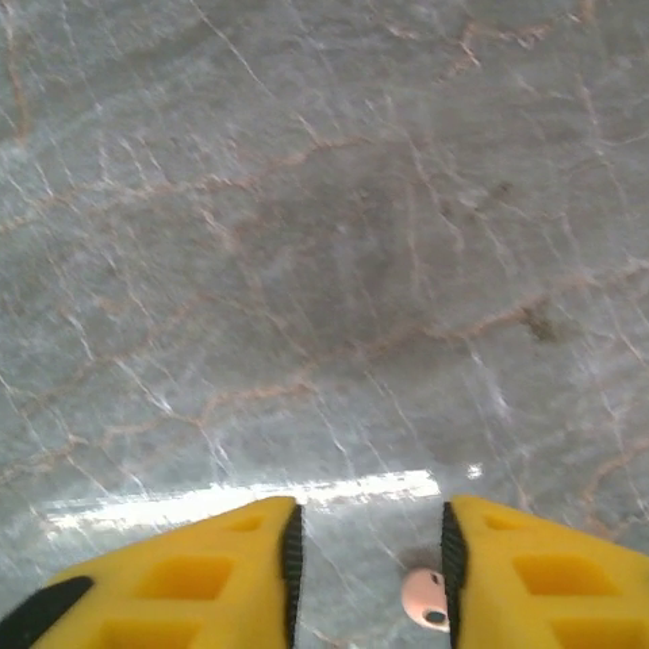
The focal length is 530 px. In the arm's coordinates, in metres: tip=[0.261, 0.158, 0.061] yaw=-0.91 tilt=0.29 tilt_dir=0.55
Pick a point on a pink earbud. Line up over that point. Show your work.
Pink earbud: at (423, 598)
Spot straight below the gripper: (367, 420)
Gap right in the picture: about 0.015 m
Gap up in the picture: about -0.049 m
Picture right, in the arm's axes = (cos(yaw), sin(yaw)) = (cos(-0.91), sin(-0.91)) = (0.614, -0.790)
Picture up, in the arm's axes = (-sin(yaw), cos(yaw)) = (0.790, 0.614)
Move = gap right * picture right + gap up * picture up = 0.015 * (0.614, -0.790) + (-0.049) * (0.790, 0.614) = (-0.030, -0.042) m
Goal = tip + move = (0.261, 0.158) + (-0.030, -0.042) = (0.231, 0.116) m
Distance to move = sqrt((-0.030)^2 + (-0.042)^2) = 0.052 m
Already lined up (within 0.02 m)? 0.052 >= 0.02, so no
